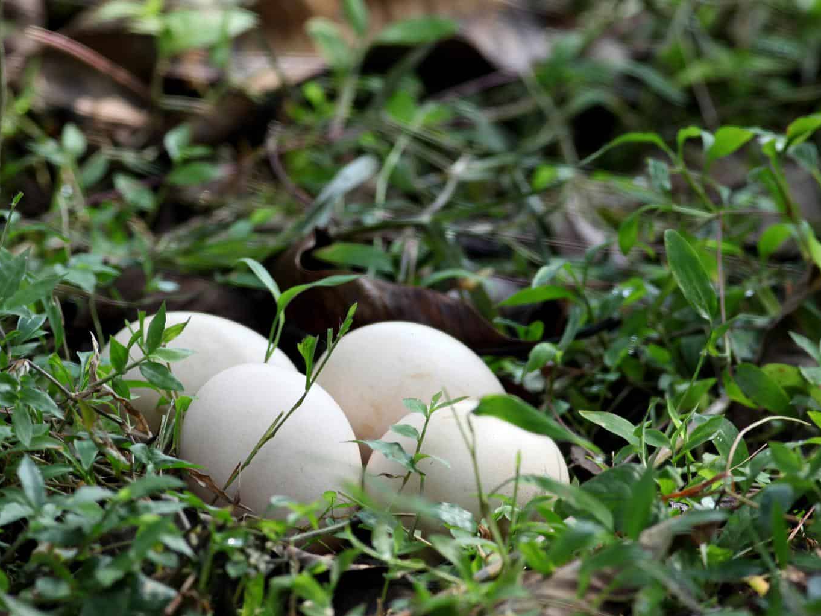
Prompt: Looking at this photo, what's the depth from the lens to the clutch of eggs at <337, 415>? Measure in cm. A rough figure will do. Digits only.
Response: 43

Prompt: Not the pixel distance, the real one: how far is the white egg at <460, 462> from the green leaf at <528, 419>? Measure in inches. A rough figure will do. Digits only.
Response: 2

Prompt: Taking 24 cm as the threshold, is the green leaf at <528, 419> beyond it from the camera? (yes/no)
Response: yes

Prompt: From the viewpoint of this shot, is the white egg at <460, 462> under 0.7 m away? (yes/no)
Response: yes

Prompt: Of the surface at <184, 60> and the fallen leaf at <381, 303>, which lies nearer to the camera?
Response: fallen leaf at <381, 303>

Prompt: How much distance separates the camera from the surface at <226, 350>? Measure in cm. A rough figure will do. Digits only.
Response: 46

